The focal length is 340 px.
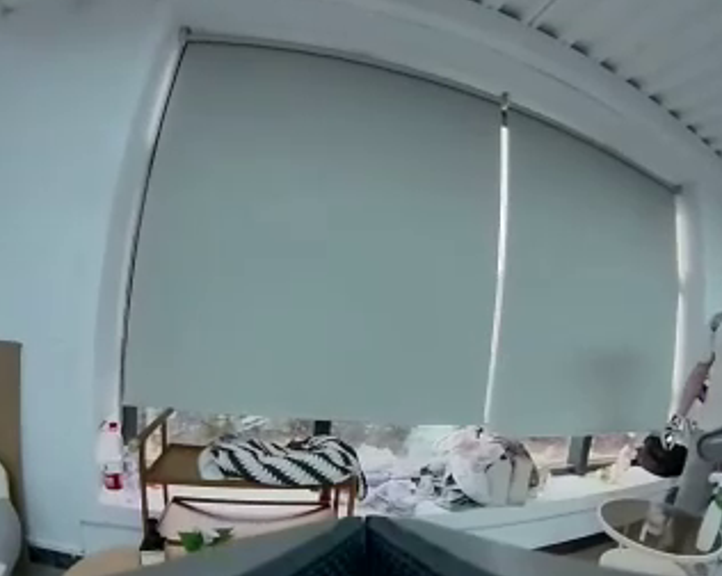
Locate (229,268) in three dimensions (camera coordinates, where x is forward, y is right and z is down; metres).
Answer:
(1.434, -0.556, -0.092)

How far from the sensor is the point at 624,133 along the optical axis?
1.913m

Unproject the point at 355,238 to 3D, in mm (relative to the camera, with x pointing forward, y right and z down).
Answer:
(1564, -26, -221)

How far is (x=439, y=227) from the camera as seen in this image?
5.459 ft

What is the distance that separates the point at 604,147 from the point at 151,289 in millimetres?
2737

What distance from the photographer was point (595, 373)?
70.90 inches

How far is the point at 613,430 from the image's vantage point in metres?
1.807

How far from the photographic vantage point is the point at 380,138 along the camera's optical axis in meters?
1.650

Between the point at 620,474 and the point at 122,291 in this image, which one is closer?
the point at 122,291

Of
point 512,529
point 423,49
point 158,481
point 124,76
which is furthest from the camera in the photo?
point 423,49

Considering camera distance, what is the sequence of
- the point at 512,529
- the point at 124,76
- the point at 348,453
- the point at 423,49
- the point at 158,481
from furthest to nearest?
the point at 423,49 > the point at 512,529 > the point at 124,76 > the point at 348,453 > the point at 158,481

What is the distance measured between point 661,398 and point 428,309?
2006 millimetres

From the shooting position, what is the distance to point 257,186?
4.924ft

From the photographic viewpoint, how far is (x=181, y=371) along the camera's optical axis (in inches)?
52.64

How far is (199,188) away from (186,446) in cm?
107.6

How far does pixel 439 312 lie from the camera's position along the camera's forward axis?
1614 mm

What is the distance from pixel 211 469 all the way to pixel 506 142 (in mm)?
2069

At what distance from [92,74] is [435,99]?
161.5cm

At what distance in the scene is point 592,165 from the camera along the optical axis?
77.51 inches

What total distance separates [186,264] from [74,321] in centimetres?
50.4

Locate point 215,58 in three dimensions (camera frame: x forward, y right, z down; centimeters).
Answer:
(153.7, -69.8, -115.4)

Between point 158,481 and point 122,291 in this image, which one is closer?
point 158,481

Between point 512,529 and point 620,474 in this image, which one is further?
point 620,474
